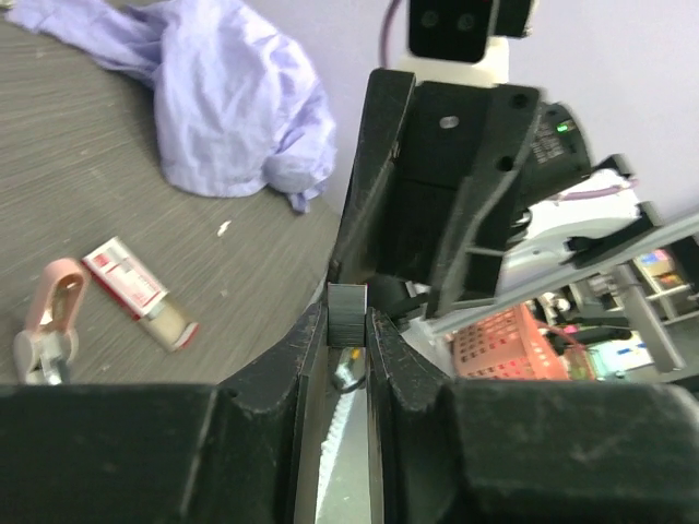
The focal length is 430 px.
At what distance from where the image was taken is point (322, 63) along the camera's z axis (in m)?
0.715

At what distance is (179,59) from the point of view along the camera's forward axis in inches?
18.79

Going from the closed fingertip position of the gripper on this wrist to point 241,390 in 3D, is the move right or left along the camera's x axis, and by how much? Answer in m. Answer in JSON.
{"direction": "left", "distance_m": 0.017}

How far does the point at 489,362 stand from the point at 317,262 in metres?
0.436

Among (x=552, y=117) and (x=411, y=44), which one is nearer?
(x=411, y=44)

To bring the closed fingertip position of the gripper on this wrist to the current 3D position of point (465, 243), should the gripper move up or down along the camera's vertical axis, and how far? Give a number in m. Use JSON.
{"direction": "up", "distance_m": 0.024}

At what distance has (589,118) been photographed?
0.681 m

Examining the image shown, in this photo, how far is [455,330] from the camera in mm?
926

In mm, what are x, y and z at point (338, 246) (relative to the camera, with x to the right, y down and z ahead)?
(-4, -6, 153)

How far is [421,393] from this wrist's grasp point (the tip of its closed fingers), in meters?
0.077

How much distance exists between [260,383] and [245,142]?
0.468 m

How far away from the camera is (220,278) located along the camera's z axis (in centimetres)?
48.3

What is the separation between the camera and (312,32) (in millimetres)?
694

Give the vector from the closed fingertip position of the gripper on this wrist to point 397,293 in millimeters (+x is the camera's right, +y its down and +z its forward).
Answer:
(59, 18, 365)

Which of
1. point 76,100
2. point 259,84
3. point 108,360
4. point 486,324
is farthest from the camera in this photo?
point 486,324

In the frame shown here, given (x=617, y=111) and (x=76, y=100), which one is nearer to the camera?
(x=76, y=100)

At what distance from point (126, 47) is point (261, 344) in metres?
0.378

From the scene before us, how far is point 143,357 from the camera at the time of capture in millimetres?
366

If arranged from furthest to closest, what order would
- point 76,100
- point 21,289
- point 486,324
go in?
point 486,324
point 76,100
point 21,289

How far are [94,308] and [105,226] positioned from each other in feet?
0.274

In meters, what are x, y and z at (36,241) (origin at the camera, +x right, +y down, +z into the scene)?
(-0.249, -0.017, 0.336)

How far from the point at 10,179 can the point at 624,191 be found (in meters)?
0.563

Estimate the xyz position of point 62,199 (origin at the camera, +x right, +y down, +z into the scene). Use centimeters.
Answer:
(-25.1, -5.6, 37.0)

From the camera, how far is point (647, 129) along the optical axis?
673mm

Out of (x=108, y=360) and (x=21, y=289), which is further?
(x=108, y=360)

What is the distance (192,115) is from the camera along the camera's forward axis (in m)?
0.475

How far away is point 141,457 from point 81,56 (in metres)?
0.564
